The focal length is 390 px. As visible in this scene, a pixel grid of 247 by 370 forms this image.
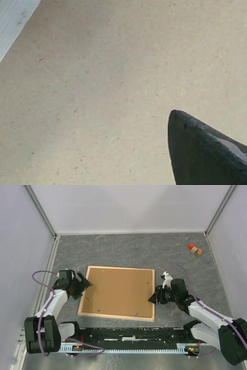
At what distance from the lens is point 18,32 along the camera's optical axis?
0.157 metres

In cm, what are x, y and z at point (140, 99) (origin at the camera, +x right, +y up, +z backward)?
(0.9, -0.4, -22.5)

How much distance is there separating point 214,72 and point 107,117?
0.081 meters

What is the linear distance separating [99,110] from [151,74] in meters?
0.036

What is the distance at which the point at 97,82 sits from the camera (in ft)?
0.650

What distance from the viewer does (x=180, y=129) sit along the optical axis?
13.8cm

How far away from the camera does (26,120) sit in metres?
0.180

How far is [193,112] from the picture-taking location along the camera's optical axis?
0.260 metres

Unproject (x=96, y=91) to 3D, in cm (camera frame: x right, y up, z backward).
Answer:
(-1.4, 0.1, -20.0)

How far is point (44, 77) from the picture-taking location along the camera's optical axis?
6.91 inches

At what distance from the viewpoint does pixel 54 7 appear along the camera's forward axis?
163mm

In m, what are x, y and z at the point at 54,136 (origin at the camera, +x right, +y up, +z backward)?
(-0.035, -0.022, -0.196)

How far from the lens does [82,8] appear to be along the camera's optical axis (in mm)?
173

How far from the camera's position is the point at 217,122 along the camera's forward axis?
0.928 ft

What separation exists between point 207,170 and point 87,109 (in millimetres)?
97

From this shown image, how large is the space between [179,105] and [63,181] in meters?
0.084

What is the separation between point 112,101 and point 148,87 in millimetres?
24

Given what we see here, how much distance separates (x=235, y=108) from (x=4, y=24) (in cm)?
19.0
